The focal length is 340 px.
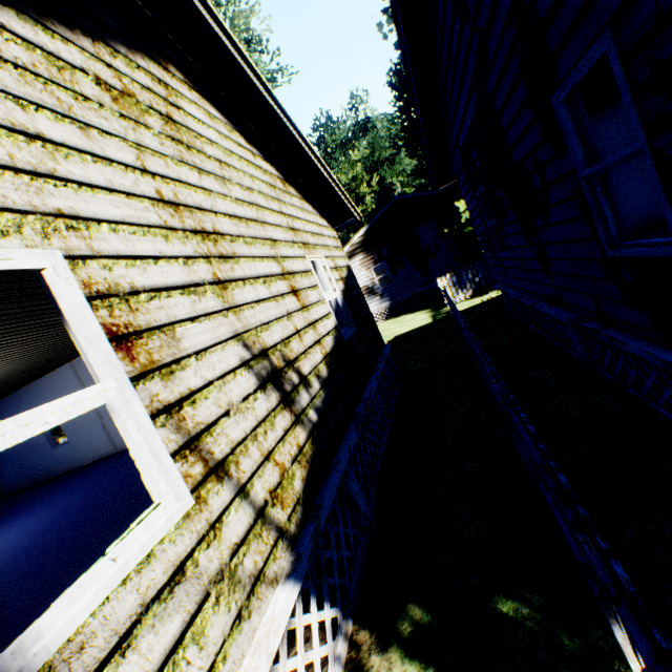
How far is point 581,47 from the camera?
2490 millimetres

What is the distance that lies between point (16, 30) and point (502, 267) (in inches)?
341

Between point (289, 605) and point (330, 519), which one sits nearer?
point (289, 605)

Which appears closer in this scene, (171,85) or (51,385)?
(171,85)

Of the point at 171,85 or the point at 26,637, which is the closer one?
the point at 26,637

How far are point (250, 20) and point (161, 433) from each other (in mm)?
34924

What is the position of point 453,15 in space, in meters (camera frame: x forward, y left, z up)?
(4.69, -1.63, 4.48)

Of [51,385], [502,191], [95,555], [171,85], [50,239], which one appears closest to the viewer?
[50,239]

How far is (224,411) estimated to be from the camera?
2.49 metres

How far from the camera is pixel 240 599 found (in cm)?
202

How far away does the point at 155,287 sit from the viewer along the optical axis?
235 centimetres

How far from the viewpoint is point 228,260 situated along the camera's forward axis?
3.34 meters

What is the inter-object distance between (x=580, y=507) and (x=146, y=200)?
3.40 meters

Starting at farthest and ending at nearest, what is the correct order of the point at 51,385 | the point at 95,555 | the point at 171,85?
the point at 51,385 > the point at 95,555 > the point at 171,85

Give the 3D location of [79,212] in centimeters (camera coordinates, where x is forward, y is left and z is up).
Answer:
(202, 154, 74)

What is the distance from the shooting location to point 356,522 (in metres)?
3.87

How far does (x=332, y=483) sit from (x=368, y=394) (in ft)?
7.46

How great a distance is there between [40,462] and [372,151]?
53.2 metres

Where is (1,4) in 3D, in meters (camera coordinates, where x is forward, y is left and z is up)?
(2.08, 2.07, 2.05)

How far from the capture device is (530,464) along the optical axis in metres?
3.36

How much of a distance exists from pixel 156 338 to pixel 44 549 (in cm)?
589

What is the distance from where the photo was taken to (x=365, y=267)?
2155 centimetres

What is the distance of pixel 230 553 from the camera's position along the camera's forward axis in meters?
2.07
